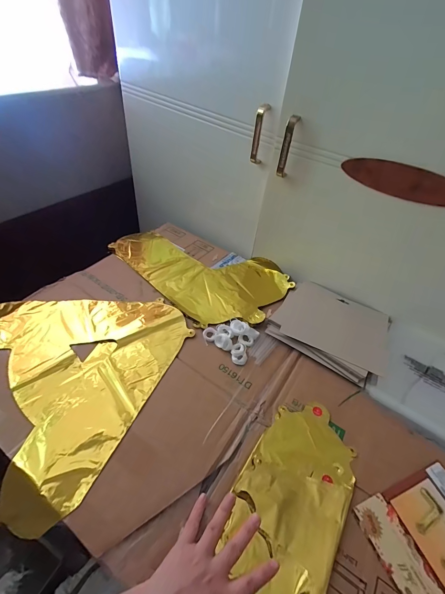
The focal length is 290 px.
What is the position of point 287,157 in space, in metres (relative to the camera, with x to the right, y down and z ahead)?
(0.118, -0.254, 0.532)

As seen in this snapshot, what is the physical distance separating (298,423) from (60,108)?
108.6 centimetres

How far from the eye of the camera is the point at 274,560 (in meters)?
0.338

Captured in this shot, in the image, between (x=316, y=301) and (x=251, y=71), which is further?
(x=251, y=71)

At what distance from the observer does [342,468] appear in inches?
16.22

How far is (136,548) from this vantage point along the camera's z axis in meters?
0.341

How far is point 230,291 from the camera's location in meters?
0.636

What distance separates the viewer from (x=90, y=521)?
0.353 metres

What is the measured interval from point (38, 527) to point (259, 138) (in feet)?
2.229

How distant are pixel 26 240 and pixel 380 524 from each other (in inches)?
37.99

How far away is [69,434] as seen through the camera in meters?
0.412

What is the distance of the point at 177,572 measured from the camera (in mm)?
306

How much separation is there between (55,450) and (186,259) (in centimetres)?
44.9

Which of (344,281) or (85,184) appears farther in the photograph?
(85,184)

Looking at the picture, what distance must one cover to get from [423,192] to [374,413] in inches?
14.33

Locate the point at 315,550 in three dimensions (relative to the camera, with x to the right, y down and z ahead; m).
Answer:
(0.111, 0.301, 0.348)

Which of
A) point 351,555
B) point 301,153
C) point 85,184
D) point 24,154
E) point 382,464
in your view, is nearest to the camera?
point 351,555

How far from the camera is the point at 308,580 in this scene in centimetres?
33.0

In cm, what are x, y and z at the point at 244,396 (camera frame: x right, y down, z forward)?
(3.6, 16.1, 47.7)

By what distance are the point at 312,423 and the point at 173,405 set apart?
218 mm

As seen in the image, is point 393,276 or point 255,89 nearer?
point 393,276

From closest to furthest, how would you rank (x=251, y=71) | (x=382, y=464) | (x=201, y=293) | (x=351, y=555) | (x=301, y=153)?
(x=351, y=555) → (x=382, y=464) → (x=301, y=153) → (x=201, y=293) → (x=251, y=71)

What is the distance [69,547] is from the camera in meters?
0.683
